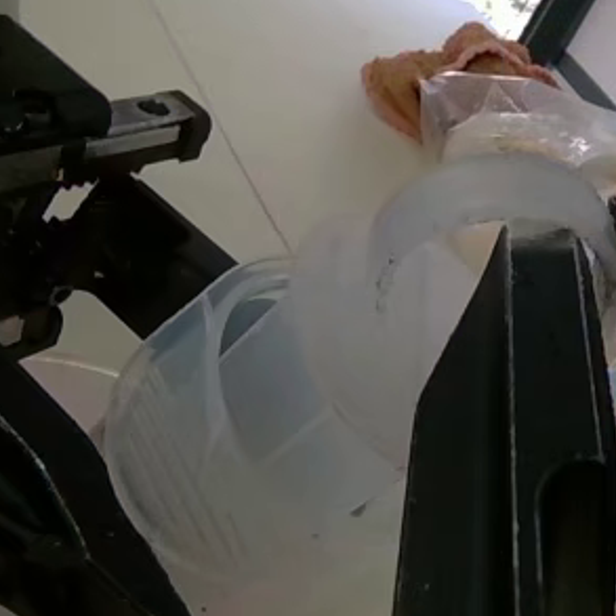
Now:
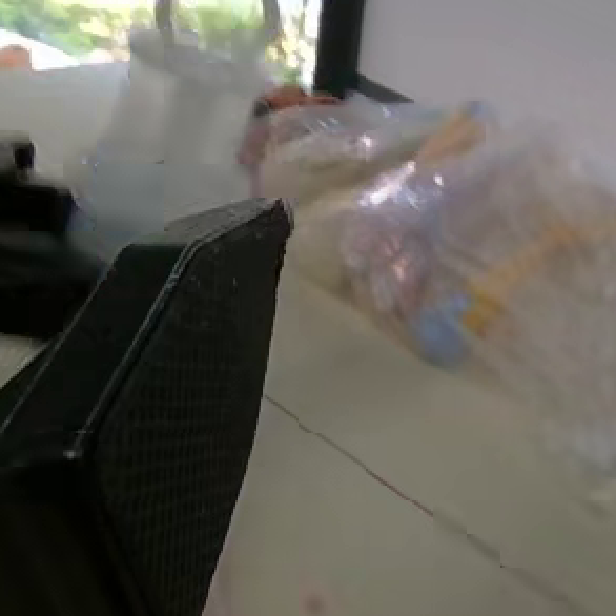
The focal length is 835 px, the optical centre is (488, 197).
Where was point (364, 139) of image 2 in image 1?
[580, 143]
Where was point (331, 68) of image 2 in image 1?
[543, 40]
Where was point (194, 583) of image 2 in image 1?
on the gripper
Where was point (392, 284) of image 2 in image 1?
hidden
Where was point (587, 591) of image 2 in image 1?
out of view
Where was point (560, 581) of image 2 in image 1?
out of view
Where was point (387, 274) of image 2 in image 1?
hidden
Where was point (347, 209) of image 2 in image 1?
hidden
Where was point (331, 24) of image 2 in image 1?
out of view
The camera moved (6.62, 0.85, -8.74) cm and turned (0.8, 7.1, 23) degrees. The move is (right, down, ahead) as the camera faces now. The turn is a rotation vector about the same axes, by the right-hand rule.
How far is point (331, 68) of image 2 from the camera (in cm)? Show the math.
Same point in image 1: (543, 40)
Lens distortion: small
Corrected for the turn = (543, 40) rotated by (-0.8, -7.1, -23) degrees = (379, 63)
Parallax in x = 379 - 331 = 48 px
Pixels from centre = 379 - 488 = -109 px
Depth = (focal length * move right - pixels from centre * move ahead) / parallax = (835 * 6.62 - (-109) * (-8.74)) / 48 = (5527.7 - 952.66) / 48 = 4575.04 / 48 = 95.3 cm
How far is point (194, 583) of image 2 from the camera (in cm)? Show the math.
Same point in image 1: it moves with the camera, so can't triangulate
Estimated depth: about 7.3 cm
